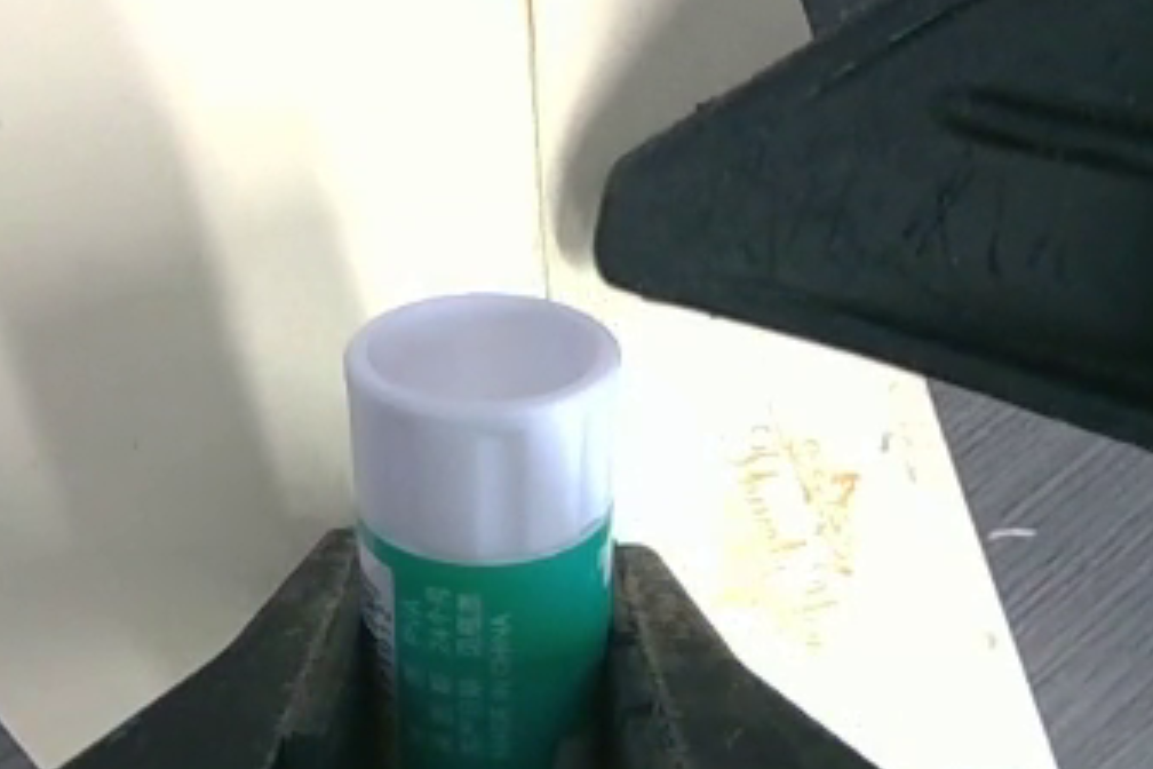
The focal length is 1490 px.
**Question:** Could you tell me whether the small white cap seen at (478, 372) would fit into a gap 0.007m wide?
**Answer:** No

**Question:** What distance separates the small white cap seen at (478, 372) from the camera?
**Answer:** It's about 0.102m away.

